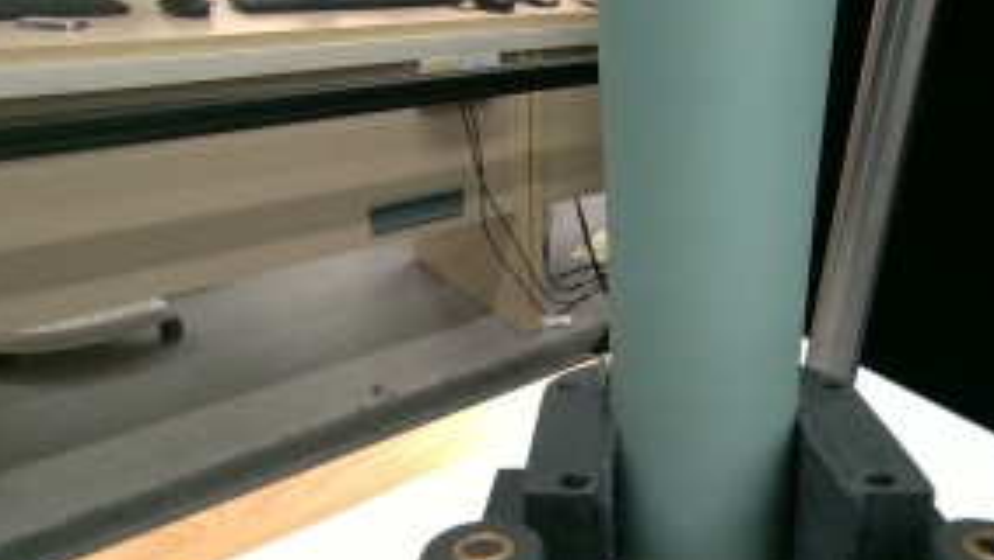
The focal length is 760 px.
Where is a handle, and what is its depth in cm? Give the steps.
Pixel: (712, 260)
Edges: (610, 285), (806, 285)
Size in the image = 806 - 610 = 196 px
Actual size: about 2.2 cm
Depth = focal length * actual size / size in the image = 760 * 2.2 / 196 = 8.5 cm
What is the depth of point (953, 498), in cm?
50.9
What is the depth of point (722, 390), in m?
0.083
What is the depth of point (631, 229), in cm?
8.0
